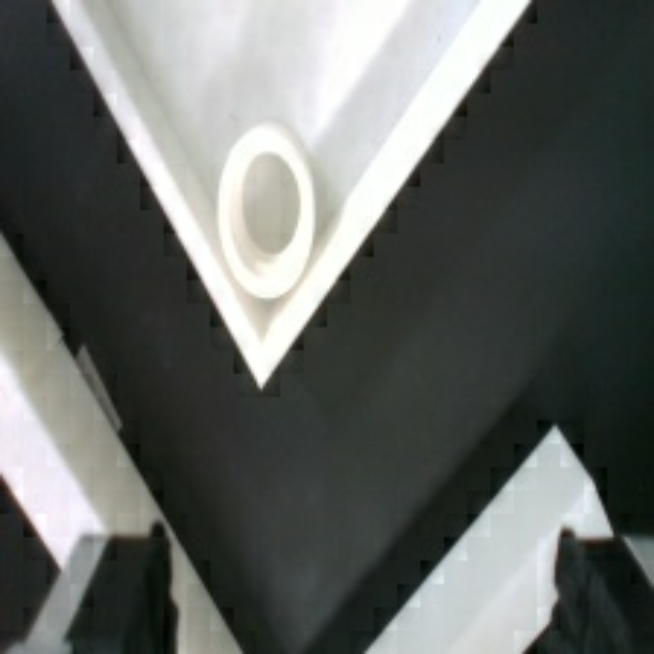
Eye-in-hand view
depth excess of the point at (635, 512) over the point at (4, 138) (millimeters): 36
the point at (16, 617) camera range (millimeters): 210
depth to the point at (322, 316) (millimeters): 192
depth of the round socket at (267, 211) (millimeters): 184
the point at (506, 378) camera depth (millimeters): 199
distance camera to the point at (480, 220) (millimeters): 188
distance camera to the point at (199, 623) (millimeters): 186
